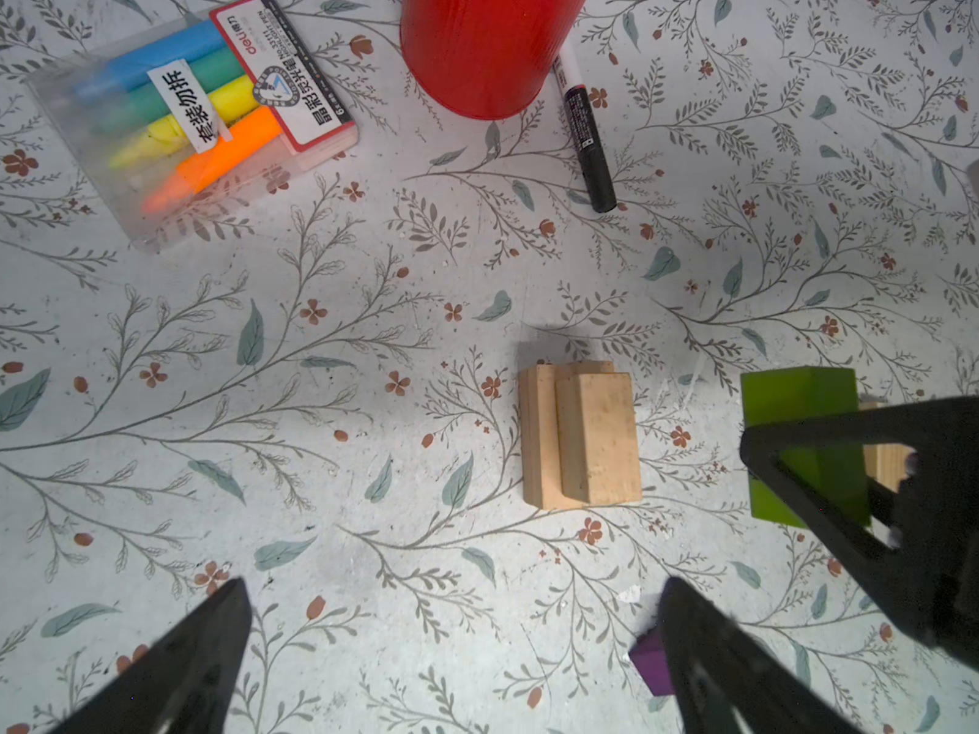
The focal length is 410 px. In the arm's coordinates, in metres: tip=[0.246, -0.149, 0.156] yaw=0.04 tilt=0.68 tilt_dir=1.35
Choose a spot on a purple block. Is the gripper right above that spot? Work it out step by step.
Purple block: pixel (646, 653)
Where the gripper would land: (397, 515)
Offset right in the image ~ 0.147 m
Offset up in the image ~ -0.078 m
Image right, in the arm's axes = (cos(yaw), sin(yaw)) = (cos(0.04), sin(0.04)) = (0.999, 0.040)
Image up, in the arm's axes = (-sin(yaw), cos(yaw)) = (-0.040, 0.999)
Move = offset right * image right + offset up * image up = 0.147 * (0.999, 0.040) + (-0.078) * (-0.040, 0.999) = (0.150, -0.072) m
Target = tip + move = (0.246, -0.149) + (0.150, -0.072) = (0.396, -0.221) m
Distance to move = sqrt(0.150**2 + (-0.072)**2) = 0.166 m
Lined up (within 0.02 m)? 0.166 >= 0.02, so no
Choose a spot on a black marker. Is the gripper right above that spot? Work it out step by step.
Black marker: pixel (581, 120)
Where the gripper would land: (397, 515)
Offset right in the image ~ 0.120 m
Offset up in the image ~ 0.241 m
Image right, in the arm's axes = (cos(yaw), sin(yaw)) = (cos(0.04), sin(0.04)) = (0.999, 0.040)
Image up, in the arm's axes = (-sin(yaw), cos(yaw)) = (-0.040, 0.999)
Move = offset right * image right + offset up * image up = 0.120 * (0.999, 0.040) + 0.241 * (-0.040, 0.999) = (0.110, 0.246) m
Target = tip + move = (0.246, -0.149) + (0.110, 0.246) = (0.356, 0.097) m
Distance to move = sqrt(0.110**2 + 0.246**2) = 0.269 m
Lined up (within 0.02 m)? 0.269 >= 0.02, so no
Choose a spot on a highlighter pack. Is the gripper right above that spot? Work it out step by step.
Highlighter pack: pixel (197, 113)
Where the gripper would land: (397, 515)
Offset right in the image ~ -0.114 m
Offset up in the image ~ 0.203 m
Image right, in the arm's axes = (cos(yaw), sin(yaw)) = (cos(0.04), sin(0.04)) = (0.999, 0.040)
Image up, in the arm's axes = (-sin(yaw), cos(yaw)) = (-0.040, 0.999)
Move = offset right * image right + offset up * image up = -0.114 * (0.999, 0.040) + 0.203 * (-0.040, 0.999) = (-0.122, 0.198) m
Target = tip + move = (0.246, -0.149) + (-0.122, 0.198) = (0.124, 0.049) m
Distance to move = sqrt((-0.122)**2 + 0.198**2) = 0.233 m
Lined up (within 0.02 m)? 0.233 >= 0.02, so no
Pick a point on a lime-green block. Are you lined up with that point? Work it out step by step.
Lime-green block: pixel (793, 393)
Where the gripper would land: (397, 515)
Offset right in the image ~ 0.151 m
Offset up in the image ~ 0.053 m
Image right, in the arm's axes = (cos(yaw), sin(yaw)) = (cos(0.04), sin(0.04)) = (0.999, 0.040)
Image up, in the arm's axes = (-sin(yaw), cos(yaw)) = (-0.040, 0.999)
Move = offset right * image right + offset up * image up = 0.151 * (0.999, 0.040) + 0.053 * (-0.040, 0.999) = (0.149, 0.059) m
Target = tip + move = (0.246, -0.149) + (0.149, 0.059) = (0.395, -0.090) m
Distance to move = sqrt(0.149**2 + 0.059**2) = 0.160 m
Lined up (within 0.02 m)? 0.160 >= 0.02, so no
